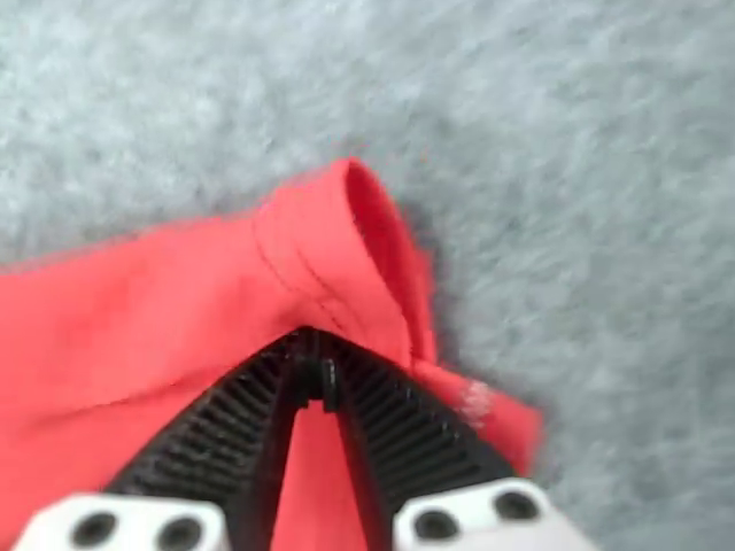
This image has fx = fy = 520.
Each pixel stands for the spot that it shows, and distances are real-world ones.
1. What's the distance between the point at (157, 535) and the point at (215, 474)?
About 1.4 cm.
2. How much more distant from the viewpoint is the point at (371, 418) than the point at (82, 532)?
That's about 3.0 cm.
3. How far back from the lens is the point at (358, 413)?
10.4 cm or so.
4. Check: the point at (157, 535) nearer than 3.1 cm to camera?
no
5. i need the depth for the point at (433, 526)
Close to 8.0 cm.
